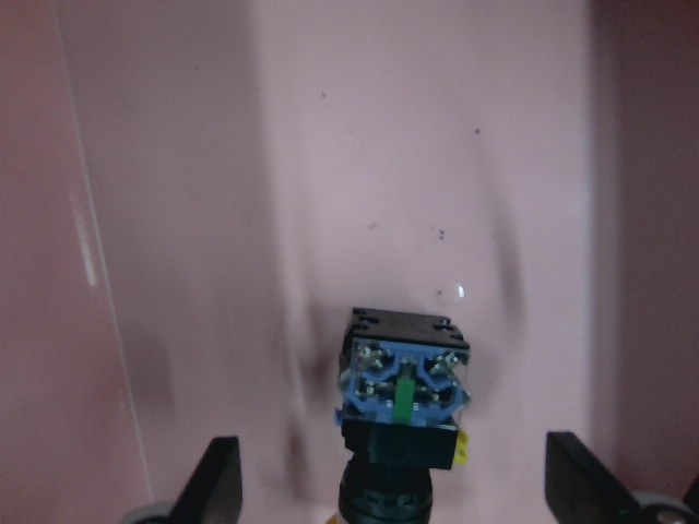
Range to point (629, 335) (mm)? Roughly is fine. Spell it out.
One hundred sixty-nine millimetres.
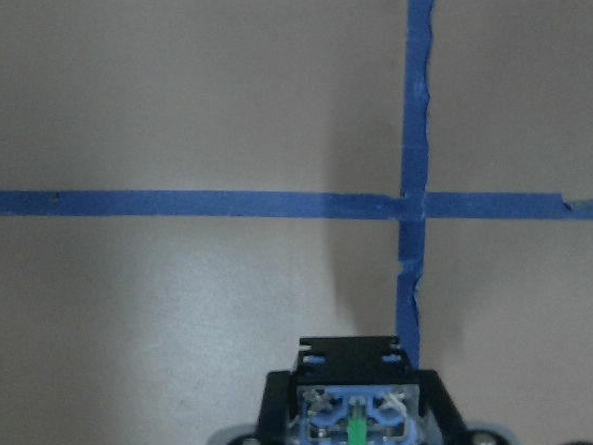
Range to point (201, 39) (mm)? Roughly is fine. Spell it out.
One hundred eighty-three millimetres.
